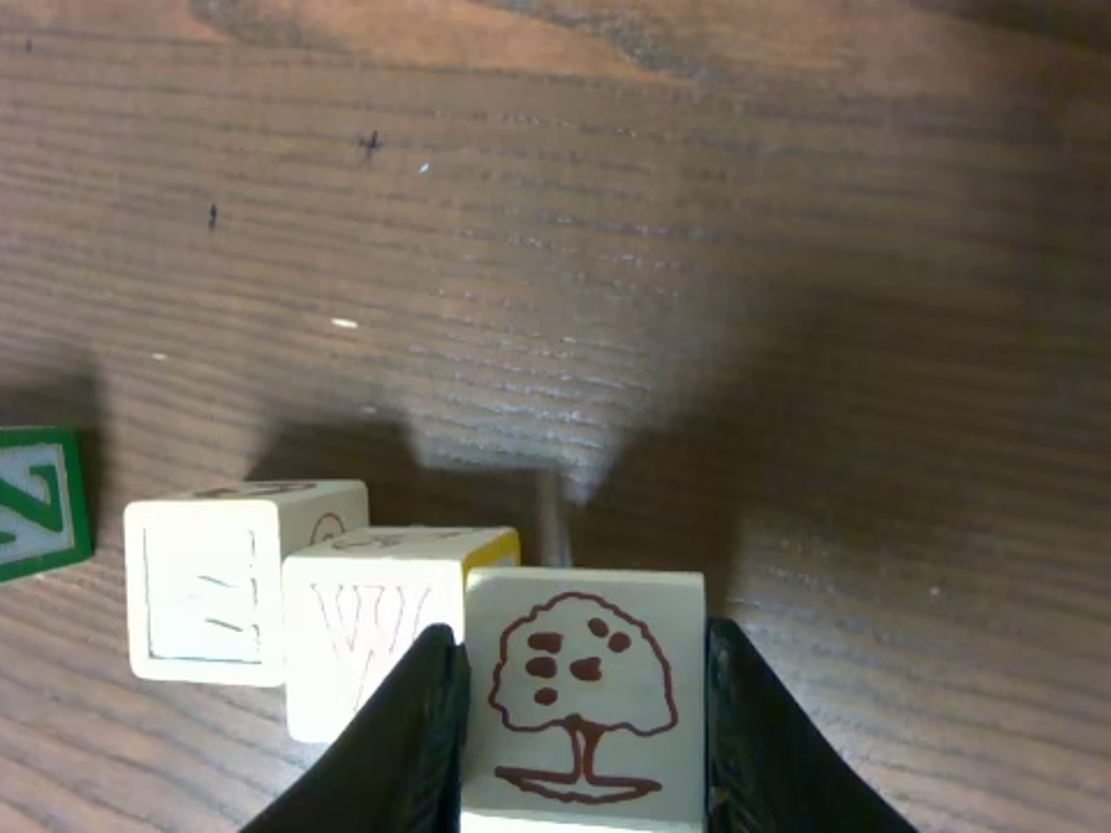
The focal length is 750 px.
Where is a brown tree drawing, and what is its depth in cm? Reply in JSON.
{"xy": [584, 681], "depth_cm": 8.7}
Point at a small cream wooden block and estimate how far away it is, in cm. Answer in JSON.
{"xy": [584, 753], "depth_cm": 8.5}
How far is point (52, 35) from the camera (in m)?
0.16
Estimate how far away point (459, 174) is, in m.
0.14
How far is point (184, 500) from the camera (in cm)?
12.4
